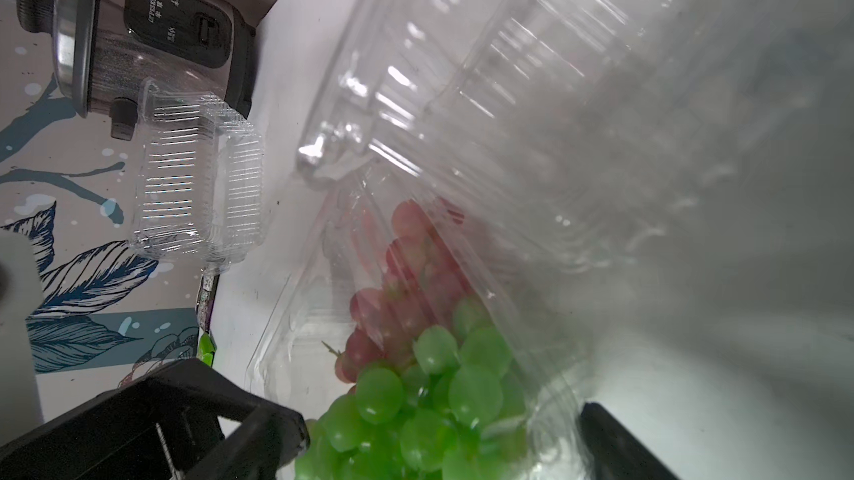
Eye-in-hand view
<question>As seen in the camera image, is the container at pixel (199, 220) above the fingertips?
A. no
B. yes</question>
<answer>B.</answer>
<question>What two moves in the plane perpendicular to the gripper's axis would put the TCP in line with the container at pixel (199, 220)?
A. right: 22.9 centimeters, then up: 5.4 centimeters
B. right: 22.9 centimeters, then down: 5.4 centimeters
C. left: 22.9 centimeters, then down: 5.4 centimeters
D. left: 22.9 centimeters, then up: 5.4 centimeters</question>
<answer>C.</answer>
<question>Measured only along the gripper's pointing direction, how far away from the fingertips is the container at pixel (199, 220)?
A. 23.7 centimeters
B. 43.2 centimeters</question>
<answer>A.</answer>
